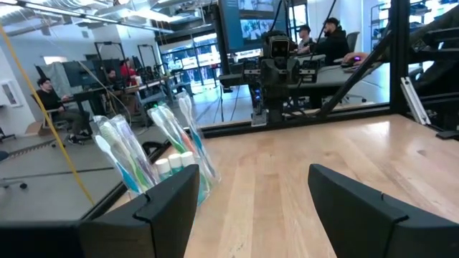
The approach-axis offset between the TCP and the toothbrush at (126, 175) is 7.8 inches.
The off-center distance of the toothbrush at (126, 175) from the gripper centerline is 6.4 inches to the left.
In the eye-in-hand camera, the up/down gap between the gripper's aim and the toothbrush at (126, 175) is 4.7 inches down.
